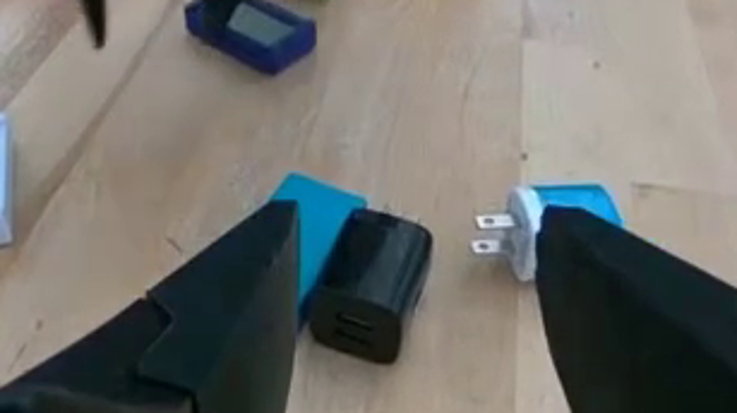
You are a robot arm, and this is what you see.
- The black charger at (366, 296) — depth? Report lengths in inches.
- ~9.7in.
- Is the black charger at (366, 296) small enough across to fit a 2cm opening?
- No.
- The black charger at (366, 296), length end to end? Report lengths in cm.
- ~4.8cm.
